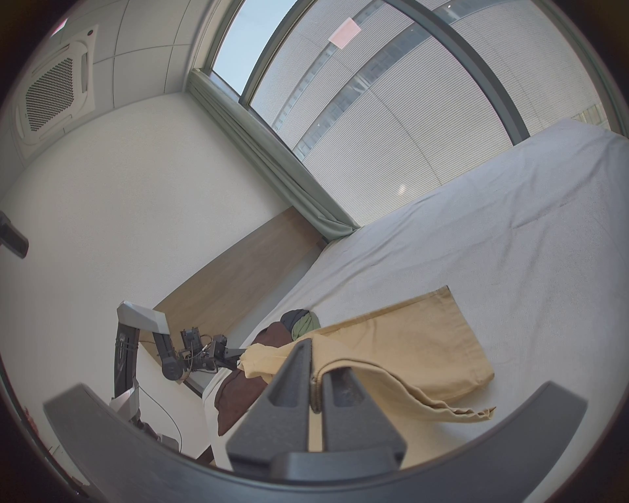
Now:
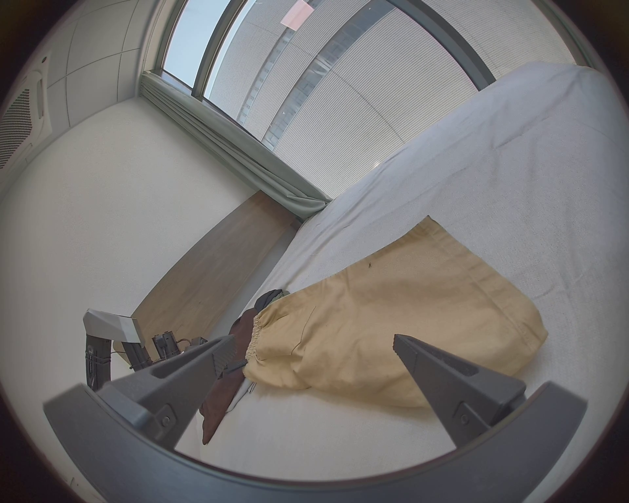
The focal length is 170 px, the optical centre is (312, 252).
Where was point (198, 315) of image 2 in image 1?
[221, 315]
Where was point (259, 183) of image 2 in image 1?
[293, 200]
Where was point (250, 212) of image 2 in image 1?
[281, 226]
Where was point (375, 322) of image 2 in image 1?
[391, 359]
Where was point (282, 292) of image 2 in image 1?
[309, 313]
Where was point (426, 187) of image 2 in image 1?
[448, 250]
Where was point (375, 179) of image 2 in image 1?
[404, 220]
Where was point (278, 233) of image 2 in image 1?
[304, 250]
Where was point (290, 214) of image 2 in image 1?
[318, 234]
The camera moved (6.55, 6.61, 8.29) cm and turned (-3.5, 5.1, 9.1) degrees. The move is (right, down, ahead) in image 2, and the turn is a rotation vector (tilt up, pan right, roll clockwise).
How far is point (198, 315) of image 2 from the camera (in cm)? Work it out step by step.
In image 1: (221, 315)
Lens distortion: too large to triangulate
Depth by eye ≈ 77.6 cm
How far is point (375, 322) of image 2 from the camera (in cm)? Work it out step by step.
In image 1: (391, 359)
Lens distortion: too large to triangulate
Depth by eye ≈ 20.0 cm
